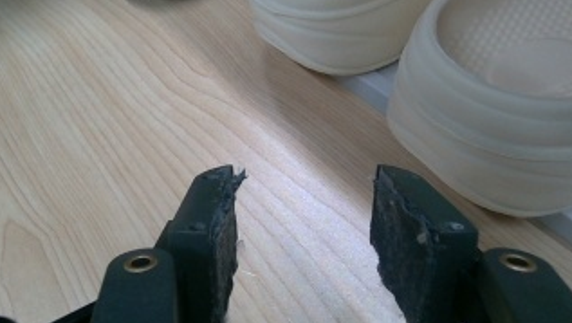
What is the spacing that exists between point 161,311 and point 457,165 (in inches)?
4.28

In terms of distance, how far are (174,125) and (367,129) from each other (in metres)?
0.102

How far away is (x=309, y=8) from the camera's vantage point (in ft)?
0.551

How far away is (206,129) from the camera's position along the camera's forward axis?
0.682 feet

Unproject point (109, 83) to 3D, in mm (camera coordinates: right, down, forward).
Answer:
(-109, -47, 238)

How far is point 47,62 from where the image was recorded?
0.259m

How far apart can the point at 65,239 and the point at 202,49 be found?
13.4 cm

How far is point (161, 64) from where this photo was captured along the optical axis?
242 mm

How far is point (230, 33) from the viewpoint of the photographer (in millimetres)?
250

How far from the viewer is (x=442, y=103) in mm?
125

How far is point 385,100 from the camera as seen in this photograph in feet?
0.627

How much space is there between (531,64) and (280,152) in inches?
4.26

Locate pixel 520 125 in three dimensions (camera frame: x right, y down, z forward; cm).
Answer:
(6.7, -1.0, 11.4)

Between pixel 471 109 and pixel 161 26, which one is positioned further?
pixel 161 26

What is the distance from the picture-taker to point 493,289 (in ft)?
0.211

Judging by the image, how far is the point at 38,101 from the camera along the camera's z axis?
0.238 meters

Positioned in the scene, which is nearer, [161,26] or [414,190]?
[414,190]

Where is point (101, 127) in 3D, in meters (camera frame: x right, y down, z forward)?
(-0.104, -0.019, 0.219)

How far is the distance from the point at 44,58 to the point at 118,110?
0.287ft

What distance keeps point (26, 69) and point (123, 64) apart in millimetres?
72

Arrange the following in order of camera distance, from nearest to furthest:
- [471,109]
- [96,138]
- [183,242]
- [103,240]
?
1. [183,242]
2. [471,109]
3. [103,240]
4. [96,138]

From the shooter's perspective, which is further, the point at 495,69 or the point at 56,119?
the point at 56,119

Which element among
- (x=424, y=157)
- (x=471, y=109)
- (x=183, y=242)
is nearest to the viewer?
(x=183, y=242)
